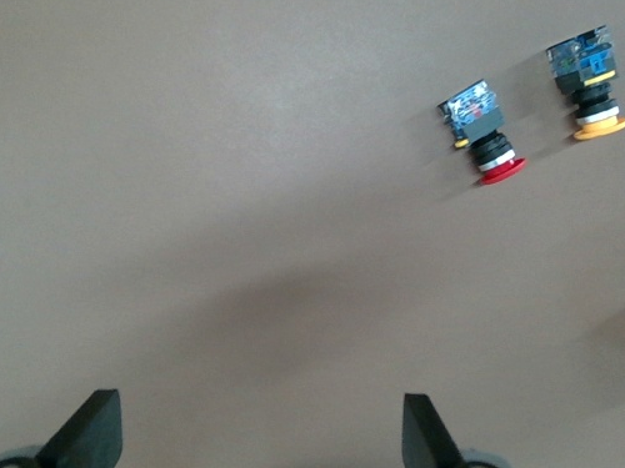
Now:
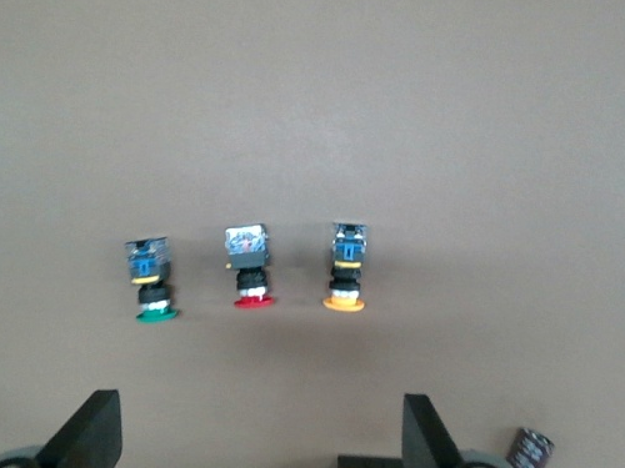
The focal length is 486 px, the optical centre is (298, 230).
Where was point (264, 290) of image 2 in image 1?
[512, 152]
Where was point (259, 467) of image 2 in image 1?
[563, 347]
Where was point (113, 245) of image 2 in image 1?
[315, 184]
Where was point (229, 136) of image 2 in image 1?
[395, 4]
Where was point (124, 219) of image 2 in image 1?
[316, 150]
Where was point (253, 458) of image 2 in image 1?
[553, 341]
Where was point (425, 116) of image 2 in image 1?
out of view
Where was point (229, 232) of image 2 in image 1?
[450, 105]
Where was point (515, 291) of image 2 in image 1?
out of view
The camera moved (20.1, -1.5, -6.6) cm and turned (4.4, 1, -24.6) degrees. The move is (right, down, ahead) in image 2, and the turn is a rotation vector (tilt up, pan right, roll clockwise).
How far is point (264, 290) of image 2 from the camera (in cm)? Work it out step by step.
Same point in image 1: (512, 152)
Lens distortion: small
With the camera's turn undone = (512, 152) rotated by (-4.4, -1, 24.6) degrees = (507, 282)
Parallax in x = 507 - 264 = 243 px
Pixels from centre = 507 - 298 = 209 px
Depth = (focal length * move right - pixels from centre * move ahead) / parallax = (486 * 20.1 - 209 * (-6.6)) / 243 = (9768.6 - (-1379.4)) / 243 = 11148 / 243 = 45.9 cm
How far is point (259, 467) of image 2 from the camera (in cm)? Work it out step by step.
Same point in image 1: (563, 347)
Lens distortion: small
With the camera's turn undone = (563, 347) rotated by (-4.4, -1, 24.6) degrees = (478, 486)
Parallax in x = 478 - 259 = 219 px
Pixels from centre = 478 - 298 = 180 px
Depth = (focal length * move right - pixels from centre * move ahead) / parallax = (486 * 20.1 - 180 * (-6.6)) / 219 = (9768.6 - (-1188)) / 219 = 10956.6 / 219 = 50.0 cm
